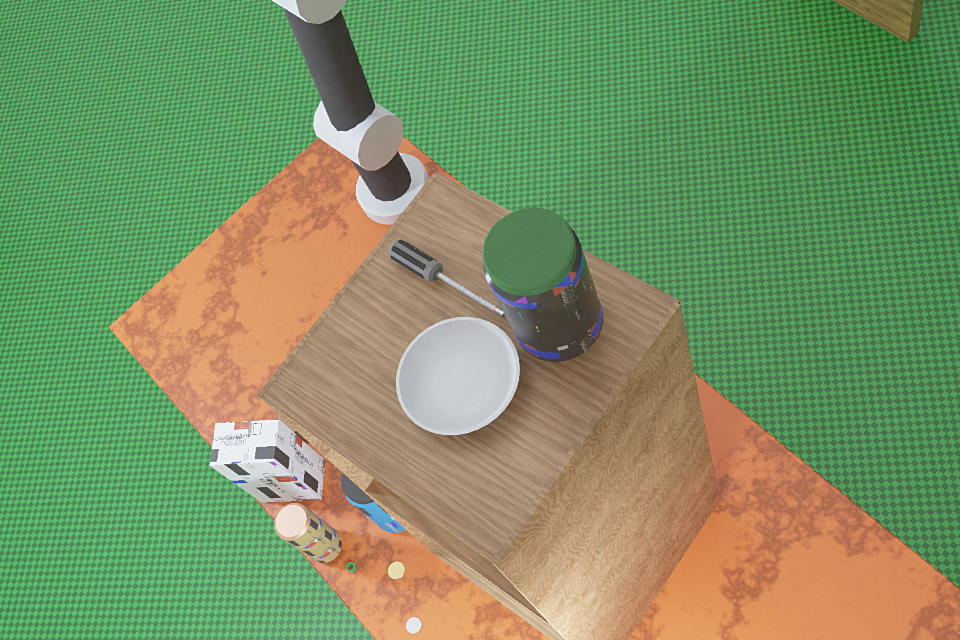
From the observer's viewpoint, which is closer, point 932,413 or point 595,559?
point 595,559

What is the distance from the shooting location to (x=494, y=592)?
1575 millimetres

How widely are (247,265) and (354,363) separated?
90.0 centimetres

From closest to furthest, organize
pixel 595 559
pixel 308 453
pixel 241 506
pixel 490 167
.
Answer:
1. pixel 595 559
2. pixel 308 453
3. pixel 241 506
4. pixel 490 167

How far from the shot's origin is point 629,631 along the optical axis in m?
1.495

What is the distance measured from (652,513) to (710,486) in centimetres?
19.8

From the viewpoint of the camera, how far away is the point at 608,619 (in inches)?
54.05

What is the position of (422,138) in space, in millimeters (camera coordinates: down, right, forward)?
(-472, -149, 2944)

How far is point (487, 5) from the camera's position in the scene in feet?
10.132

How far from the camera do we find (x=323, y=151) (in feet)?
6.564

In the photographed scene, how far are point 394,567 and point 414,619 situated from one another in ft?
0.269

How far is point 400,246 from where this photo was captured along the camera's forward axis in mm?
1107

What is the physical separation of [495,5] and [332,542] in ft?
6.186

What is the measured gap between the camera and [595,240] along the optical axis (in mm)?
2685

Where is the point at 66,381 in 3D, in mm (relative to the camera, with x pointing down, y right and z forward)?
(157, -1054, 2885)

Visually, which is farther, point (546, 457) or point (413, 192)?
point (413, 192)

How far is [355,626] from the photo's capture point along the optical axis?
7.932ft
